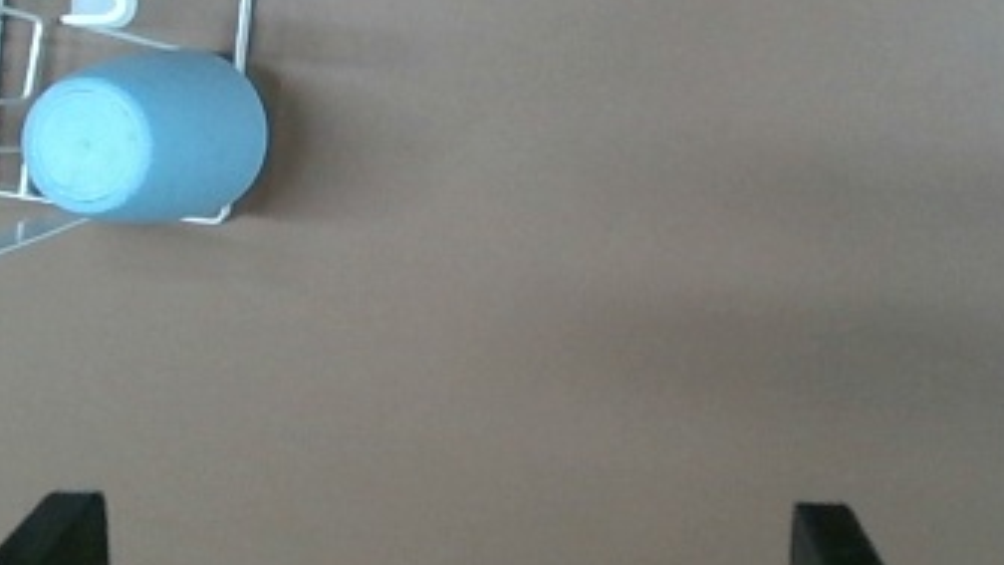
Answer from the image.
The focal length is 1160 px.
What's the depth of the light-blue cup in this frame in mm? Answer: 446mm.
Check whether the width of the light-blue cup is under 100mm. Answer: Yes.
